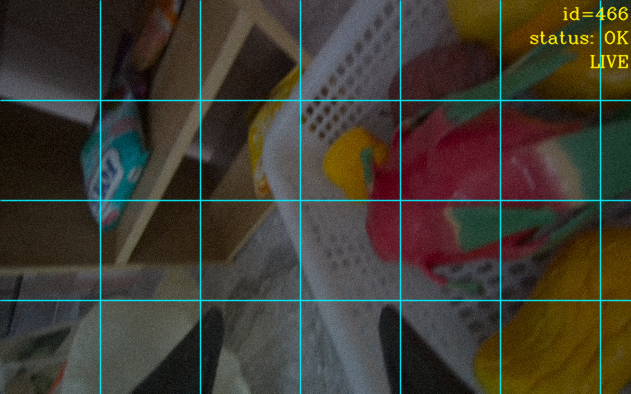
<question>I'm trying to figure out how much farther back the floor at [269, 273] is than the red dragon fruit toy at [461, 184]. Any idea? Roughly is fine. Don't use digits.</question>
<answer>Twenty-two centimetres</answer>
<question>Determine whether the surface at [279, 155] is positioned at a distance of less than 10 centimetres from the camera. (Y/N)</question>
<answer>N</answer>
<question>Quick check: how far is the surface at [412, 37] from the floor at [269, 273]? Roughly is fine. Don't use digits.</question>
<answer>Thirty-one centimetres</answer>
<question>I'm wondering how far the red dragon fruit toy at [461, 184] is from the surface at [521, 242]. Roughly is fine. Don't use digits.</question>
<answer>Four centimetres</answer>
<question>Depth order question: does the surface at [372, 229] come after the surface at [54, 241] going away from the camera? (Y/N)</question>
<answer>N</answer>
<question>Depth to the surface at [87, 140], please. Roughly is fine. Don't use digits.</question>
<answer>Twenty-seven centimetres</answer>
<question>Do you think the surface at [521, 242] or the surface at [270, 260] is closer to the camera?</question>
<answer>The surface at [521, 242]</answer>
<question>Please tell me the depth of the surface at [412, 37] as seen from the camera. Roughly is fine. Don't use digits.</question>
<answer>Nineteen centimetres</answer>
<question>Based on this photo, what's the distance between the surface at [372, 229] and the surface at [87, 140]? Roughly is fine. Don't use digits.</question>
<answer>Thirty-four centimetres</answer>
